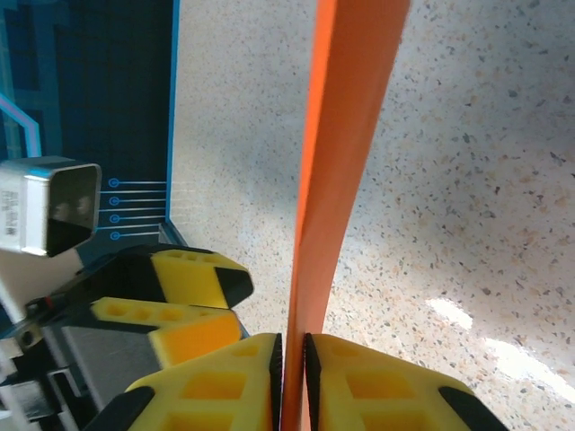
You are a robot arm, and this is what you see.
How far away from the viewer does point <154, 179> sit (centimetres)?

67.9 centimetres

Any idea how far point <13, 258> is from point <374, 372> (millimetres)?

182 millimetres

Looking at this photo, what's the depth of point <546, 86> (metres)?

0.141 metres

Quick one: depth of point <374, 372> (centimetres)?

6.9 centimetres

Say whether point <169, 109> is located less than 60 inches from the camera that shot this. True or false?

true

